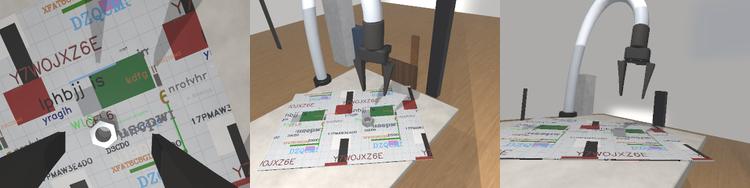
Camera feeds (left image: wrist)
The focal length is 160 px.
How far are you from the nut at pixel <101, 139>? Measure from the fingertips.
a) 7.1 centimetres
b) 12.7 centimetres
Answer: b) 12.7 centimetres
